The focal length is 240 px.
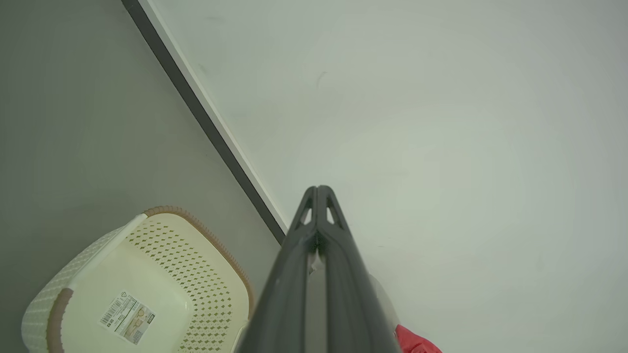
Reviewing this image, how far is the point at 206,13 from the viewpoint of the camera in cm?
46.5

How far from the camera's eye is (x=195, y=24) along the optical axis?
0.477 meters

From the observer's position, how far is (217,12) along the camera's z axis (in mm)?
464

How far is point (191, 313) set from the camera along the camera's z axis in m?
0.463

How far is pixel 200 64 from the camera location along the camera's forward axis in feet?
1.717

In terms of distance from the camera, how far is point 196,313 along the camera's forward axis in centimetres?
45.8
